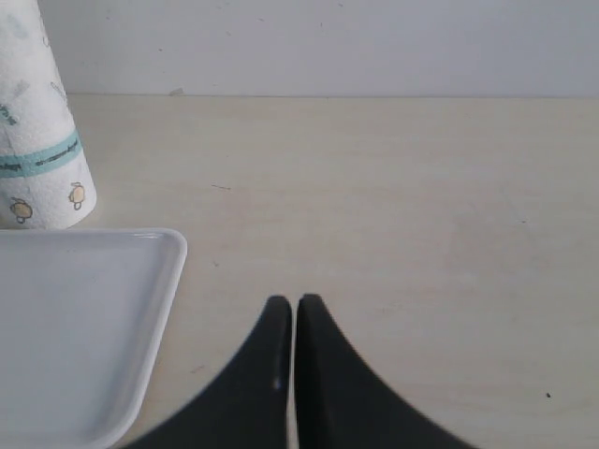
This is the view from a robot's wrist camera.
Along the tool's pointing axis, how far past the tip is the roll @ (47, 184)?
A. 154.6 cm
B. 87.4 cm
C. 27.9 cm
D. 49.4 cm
C.
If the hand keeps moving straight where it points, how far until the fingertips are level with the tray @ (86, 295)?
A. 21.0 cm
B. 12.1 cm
A.
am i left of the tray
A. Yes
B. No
B.
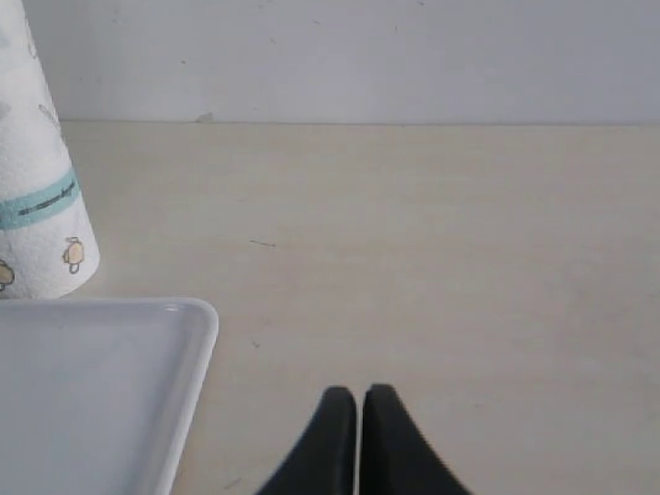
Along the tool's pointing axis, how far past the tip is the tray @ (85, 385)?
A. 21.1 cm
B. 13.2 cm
A.
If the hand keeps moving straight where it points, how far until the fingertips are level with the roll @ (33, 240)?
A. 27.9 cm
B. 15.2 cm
A.
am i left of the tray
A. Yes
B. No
B.
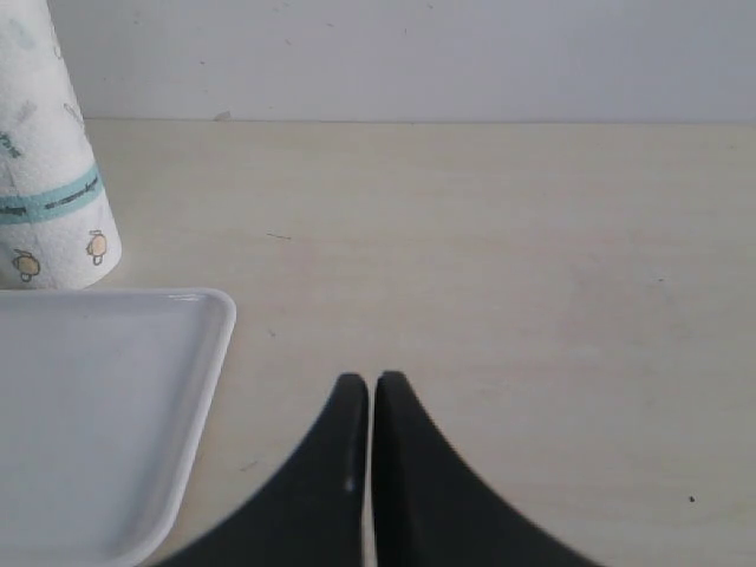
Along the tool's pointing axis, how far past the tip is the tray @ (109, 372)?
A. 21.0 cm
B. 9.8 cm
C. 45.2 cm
A.
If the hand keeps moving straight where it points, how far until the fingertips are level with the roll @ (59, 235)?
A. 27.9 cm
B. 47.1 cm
A.
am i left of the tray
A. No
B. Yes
A.
